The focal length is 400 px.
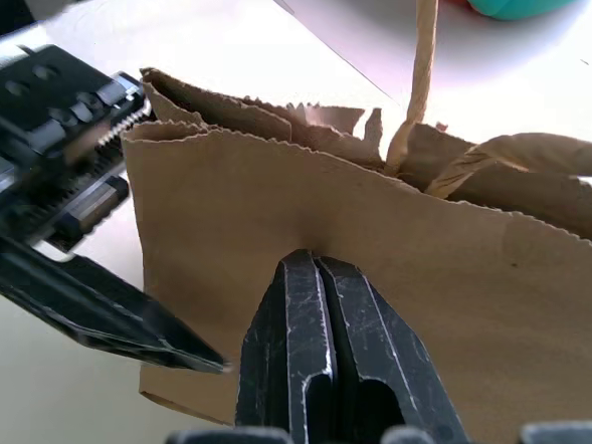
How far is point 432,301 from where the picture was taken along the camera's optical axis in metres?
0.10

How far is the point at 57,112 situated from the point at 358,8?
312 mm

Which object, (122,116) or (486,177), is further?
(122,116)

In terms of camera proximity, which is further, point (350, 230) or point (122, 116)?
point (122, 116)

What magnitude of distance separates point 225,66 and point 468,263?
0.25 m

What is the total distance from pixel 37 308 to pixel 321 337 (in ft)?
0.28

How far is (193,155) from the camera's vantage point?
0.311 feet

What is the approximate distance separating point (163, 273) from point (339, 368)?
2.99 inches

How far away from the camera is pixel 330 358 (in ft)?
0.20

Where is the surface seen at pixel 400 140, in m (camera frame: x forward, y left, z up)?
(0.094, -0.025, 0.019)

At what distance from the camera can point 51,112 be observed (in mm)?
110

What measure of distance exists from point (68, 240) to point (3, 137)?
3.6 centimetres

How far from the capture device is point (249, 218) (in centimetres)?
10.2

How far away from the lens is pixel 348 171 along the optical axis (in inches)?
3.51

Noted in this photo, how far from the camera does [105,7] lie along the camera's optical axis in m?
0.31

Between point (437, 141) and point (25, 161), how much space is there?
0.10 metres

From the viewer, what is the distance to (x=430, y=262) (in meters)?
0.10

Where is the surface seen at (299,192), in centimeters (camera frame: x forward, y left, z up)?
(9.5, -0.1, 0.7)

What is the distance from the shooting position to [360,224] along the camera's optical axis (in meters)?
0.09

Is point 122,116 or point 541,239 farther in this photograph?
point 122,116

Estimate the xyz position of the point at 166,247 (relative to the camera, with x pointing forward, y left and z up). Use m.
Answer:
(0.115, 0.038, -0.008)
